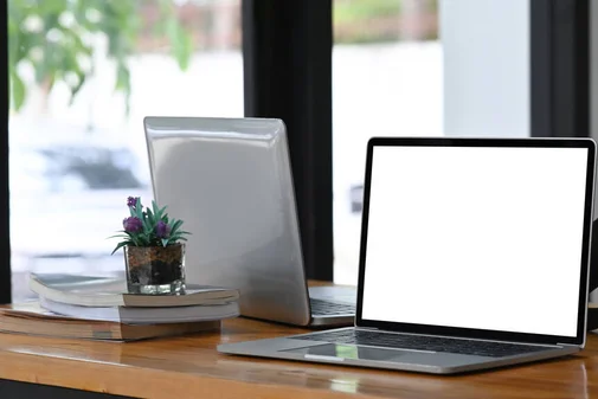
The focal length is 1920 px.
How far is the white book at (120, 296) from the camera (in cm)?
225.0
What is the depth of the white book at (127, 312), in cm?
222.2
